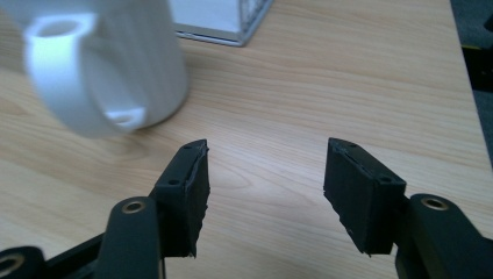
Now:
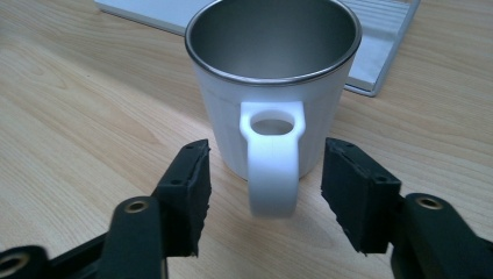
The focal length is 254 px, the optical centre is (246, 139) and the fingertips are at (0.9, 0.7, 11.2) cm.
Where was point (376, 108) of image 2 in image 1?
[244, 55]
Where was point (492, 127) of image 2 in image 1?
[337, 58]
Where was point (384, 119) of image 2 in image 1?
[250, 62]
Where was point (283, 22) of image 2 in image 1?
out of view
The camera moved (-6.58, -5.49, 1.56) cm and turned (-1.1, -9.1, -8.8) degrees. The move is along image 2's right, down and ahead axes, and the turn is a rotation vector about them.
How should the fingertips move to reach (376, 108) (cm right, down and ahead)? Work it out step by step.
In image 1: (244, 55)
Lens distortion: small
Corrected for the turn = (244, 55) rotated by (1.1, 9.1, 8.8) degrees = (298, 52)
Shift in x = 298 - 376 = -78 px
Pixels from centre = 298 - 246 = 52 px
Depth = (focal length · move right - pixels from centre · move ahead) / shift = (254 · (-6.58) - 52 · 1.56) / (-78) = (-1671.32 - 81.12) / (-78) = -1752.44 / (-78) = 22.5 cm
Right of the camera = (x - centre x) · depth / focal length = (376 - 246) · 22.5 / 254 = 11.5 cm
Down from the camera = (y - centre y) · depth / focal length = (108 - 139) · 22.5 / 254 = -2.7 cm
From the fingertips = (right, down, depth) - fingertips = (11.5, -2.7, 22.5) - (0.9, 0.7, 11.2) = (10.6, -3.4, 11.3) cm
Between the fingers? no
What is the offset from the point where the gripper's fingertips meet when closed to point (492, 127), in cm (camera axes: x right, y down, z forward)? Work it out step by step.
In image 1: (337, 58)
Lens distortion: small
Corrected for the turn = (337, 58) rotated by (1.1, 9.1, 8.8) degrees = (399, 65)
Shift in x = 399 - 492 = -93 px
Pixels from centre = 399 - 246 = 153 px
Depth = (focal length · move right - pixels from centre · move ahead) / shift = (254 · (-6.58) - 153 · 1.56) / (-93) = (-1671.32 - 238.68) / (-93) = -1910 / (-93) = 20.5 cm
Right of the camera ≈ 20.1 cm
Down from the camera ≈ -1.0 cm
From the fingertips = (right, down, depth) - fingertips = (20.1, -1.0, 20.5) - (0.9, 0.7, 11.2) = (19.2, -1.7, 9.3) cm
Between the fingers? no
